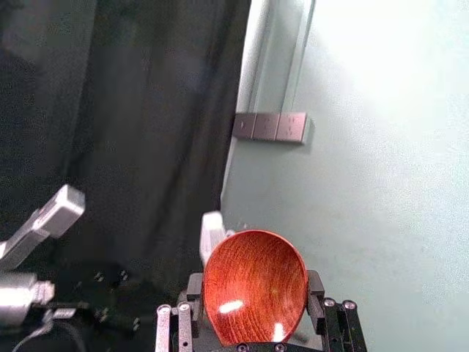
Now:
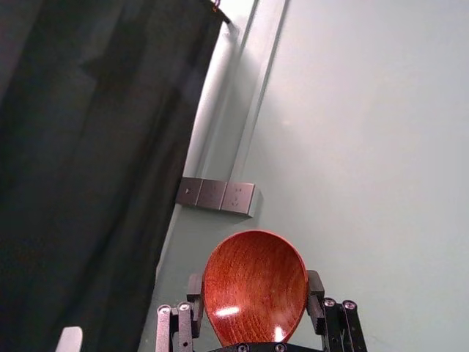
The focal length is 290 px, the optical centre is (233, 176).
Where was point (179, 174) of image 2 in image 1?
[232, 113]
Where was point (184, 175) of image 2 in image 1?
[237, 111]
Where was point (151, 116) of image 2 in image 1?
[204, 56]
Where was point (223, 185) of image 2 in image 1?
[276, 117]
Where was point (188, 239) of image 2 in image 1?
[246, 167]
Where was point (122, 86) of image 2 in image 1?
[176, 28]
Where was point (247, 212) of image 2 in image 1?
[300, 139]
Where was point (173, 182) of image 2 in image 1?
[227, 120]
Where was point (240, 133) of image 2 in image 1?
[288, 64]
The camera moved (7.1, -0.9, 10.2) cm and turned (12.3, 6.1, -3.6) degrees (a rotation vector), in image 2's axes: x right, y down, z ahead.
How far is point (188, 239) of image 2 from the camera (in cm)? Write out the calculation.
Same point in image 1: (246, 167)
Lens distortion: small
With the camera's turn undone = (246, 167) rotated by (-12.3, -6.1, 3.6) degrees = (214, 230)
Shift in x = 214 − 188 = 26 px
Pixels from centre = 214 − 233 = -19 px
Depth = (focal length × move right − pixels from centre × move ahead) / shift = (290 × 7.1 − (-19) × 10.2) / 26 = (2059 − (-193.8)) / 26 = 2252.8 / 26 = 86.6 cm
